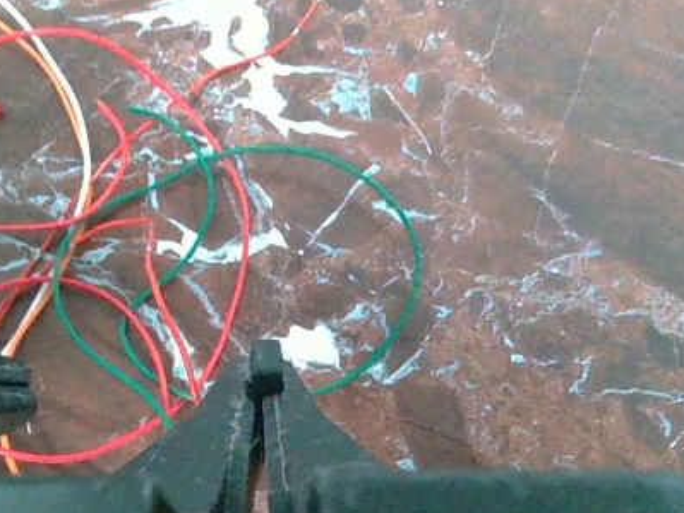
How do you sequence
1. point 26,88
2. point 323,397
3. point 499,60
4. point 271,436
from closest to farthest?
point 271,436 < point 323,397 < point 26,88 < point 499,60

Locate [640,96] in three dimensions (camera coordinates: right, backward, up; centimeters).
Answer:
(10.7, -25.9, 5.7)

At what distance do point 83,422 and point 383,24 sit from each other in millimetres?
178

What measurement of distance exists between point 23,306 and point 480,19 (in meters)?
0.20

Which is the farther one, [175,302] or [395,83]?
[395,83]

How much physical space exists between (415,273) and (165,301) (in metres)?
0.08

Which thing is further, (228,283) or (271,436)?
(228,283)

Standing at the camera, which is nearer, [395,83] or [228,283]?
[228,283]

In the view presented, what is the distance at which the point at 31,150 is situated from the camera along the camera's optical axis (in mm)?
224

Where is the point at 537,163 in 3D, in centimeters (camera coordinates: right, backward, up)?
(6.7, -24.3, 3.2)

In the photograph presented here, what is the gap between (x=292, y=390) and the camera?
0.386ft

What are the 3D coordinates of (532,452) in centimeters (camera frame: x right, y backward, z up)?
(5.6, -20.4, -5.8)

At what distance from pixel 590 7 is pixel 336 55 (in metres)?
0.10

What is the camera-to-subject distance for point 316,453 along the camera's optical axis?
3.48 inches

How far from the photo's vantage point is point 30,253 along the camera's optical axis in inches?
8.25

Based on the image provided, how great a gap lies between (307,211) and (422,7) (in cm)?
9.8

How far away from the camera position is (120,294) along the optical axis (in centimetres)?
20.8

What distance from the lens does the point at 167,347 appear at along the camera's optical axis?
20.3 cm

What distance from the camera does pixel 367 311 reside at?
0.707 ft

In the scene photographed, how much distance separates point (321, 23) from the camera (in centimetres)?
25.7

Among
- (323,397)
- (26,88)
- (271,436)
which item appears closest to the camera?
(271,436)

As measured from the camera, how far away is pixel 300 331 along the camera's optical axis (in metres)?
0.21

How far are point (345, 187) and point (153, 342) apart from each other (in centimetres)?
8.2
